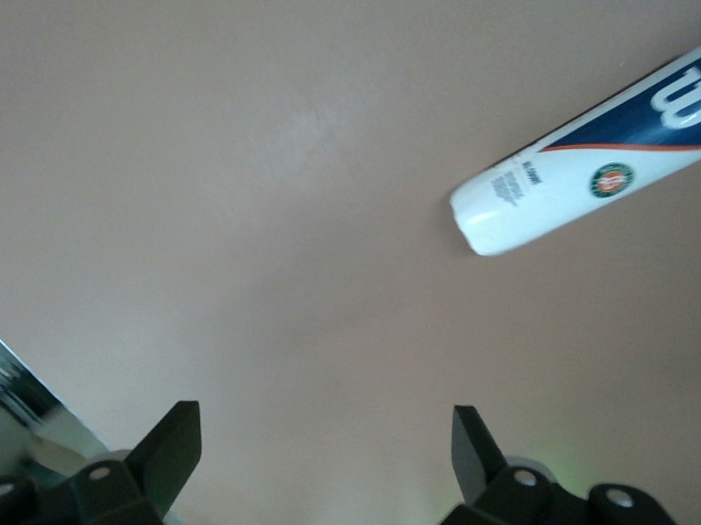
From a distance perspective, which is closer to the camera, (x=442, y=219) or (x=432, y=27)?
(x=432, y=27)

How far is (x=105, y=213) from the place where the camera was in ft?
1.884

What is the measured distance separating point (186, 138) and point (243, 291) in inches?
7.86

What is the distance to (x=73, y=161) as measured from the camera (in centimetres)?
55.1

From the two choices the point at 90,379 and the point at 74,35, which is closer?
the point at 74,35

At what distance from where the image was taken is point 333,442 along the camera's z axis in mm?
645

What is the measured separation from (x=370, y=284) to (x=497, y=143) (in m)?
0.207

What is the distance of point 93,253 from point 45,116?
0.187 meters

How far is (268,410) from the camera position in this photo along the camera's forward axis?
65.5 centimetres

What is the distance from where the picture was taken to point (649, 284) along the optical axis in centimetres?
41.2

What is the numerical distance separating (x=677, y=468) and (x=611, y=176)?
398mm

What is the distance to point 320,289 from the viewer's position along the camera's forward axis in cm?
52.7

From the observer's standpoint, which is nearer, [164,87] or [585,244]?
[585,244]

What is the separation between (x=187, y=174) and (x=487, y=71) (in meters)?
0.347

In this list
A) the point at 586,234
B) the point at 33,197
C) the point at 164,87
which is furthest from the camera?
the point at 33,197

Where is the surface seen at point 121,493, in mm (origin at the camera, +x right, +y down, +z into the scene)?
(-52, 52, 96)

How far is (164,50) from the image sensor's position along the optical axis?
45.1 cm

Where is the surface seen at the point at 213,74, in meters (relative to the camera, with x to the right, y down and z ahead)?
(-0.142, -0.196, 0.447)

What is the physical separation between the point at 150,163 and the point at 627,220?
52.0 centimetres

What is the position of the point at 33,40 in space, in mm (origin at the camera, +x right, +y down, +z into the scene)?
(-360, -253, 491)

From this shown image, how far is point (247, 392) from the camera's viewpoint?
0.651m

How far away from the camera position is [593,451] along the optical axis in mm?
516

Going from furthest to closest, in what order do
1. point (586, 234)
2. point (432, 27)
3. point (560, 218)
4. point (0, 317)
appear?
1. point (0, 317)
2. point (586, 234)
3. point (432, 27)
4. point (560, 218)
